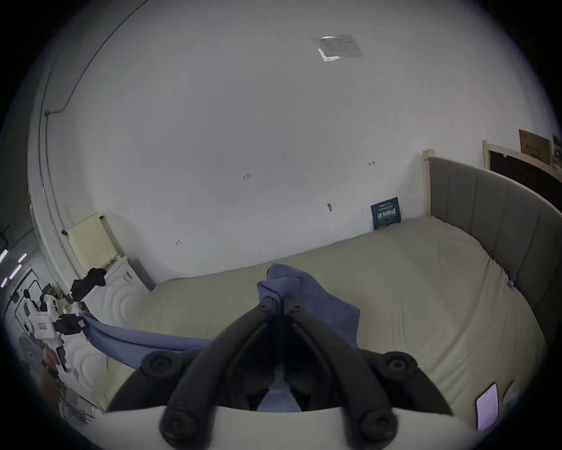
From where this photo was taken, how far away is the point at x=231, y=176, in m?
The point at x=231, y=176 sits about 0.784 metres away.
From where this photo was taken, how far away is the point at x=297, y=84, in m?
The point at x=297, y=84 sits about 0.578 metres away.
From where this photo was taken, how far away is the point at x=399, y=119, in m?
The point at x=399, y=119 sits about 0.587 metres away.
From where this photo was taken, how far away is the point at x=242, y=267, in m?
The point at x=242, y=267 sits about 0.951 metres away.
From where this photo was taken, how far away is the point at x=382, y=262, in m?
The point at x=382, y=262 sits about 0.579 metres away.
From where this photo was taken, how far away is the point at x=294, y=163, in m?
The point at x=294, y=163 sits about 0.743 metres away.
